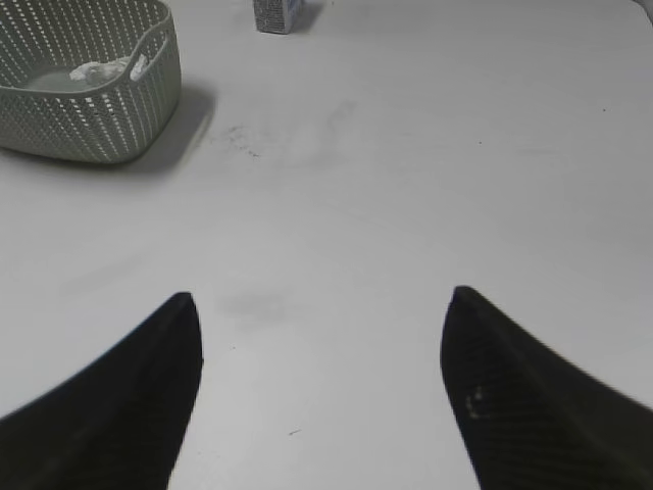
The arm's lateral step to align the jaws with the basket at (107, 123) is 17 cm to the left.
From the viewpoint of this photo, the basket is 41 cm away.
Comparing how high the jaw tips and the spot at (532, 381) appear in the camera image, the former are higher.
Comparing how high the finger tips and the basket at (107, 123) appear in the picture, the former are lower.
